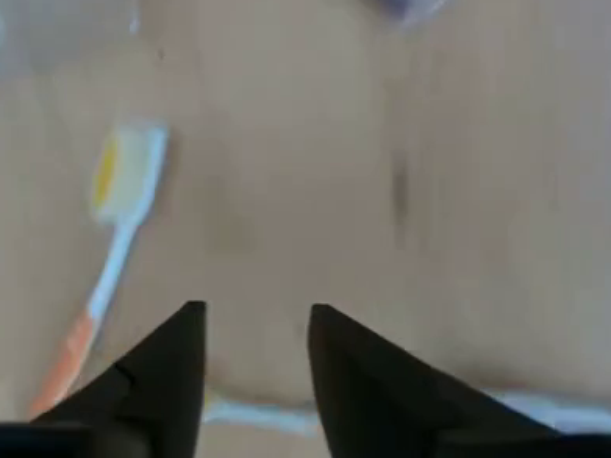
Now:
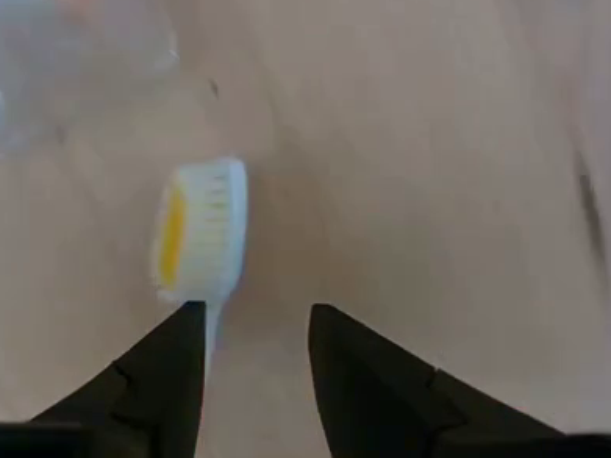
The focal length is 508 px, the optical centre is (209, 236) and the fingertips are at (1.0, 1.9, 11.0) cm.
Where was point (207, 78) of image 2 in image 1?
[157, 47]
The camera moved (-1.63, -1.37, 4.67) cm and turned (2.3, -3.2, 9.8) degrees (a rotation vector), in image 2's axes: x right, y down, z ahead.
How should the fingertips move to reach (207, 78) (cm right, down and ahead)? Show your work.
In image 1: (157, 47)
Lens distortion: small
With the camera's turn undone = (157, 47) rotated by (-2.3, 3.2, -9.8) degrees = (157, 80)
Parallax in x = 157 - 207 = -50 px
Pixels from centre = 157 - 209 = -52 px
Depth = (focal length · move right - pixels from centre · move ahead) / parallax = (508 · (-1.63) - (-52) · 4.67) / (-50) = (-828.04 - (-242.84)) / (-50) = -585.2 / (-50) = 11.7 cm
Right of the camera = (x - centre x) · depth / focal length = (207 - 209) · 11.7 / 508 = 0.0 cm
Down from the camera = (y - centre y) · depth / focal length = (78 - 236) · 11.7 / 508 = -3.6 cm
Offset = (right, down, depth) - fingertips = (0.0, -3.6, 11.7) - (1.0, 1.9, 11.0) = (-1.0, -5.5, 0.7) cm
If I closed now, would that point be between the fingertips? no
